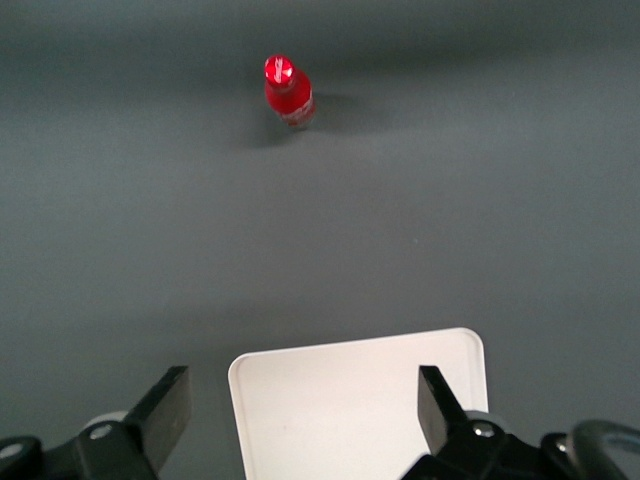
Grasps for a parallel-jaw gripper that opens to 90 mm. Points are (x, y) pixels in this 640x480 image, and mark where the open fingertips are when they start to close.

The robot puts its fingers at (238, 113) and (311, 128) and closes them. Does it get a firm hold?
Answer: No

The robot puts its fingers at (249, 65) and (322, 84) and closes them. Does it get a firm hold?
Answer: Yes

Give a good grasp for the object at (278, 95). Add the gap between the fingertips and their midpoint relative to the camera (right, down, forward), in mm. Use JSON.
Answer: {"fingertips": [[261, 113], [309, 55]], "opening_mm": 77, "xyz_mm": [-40, -163, 400]}

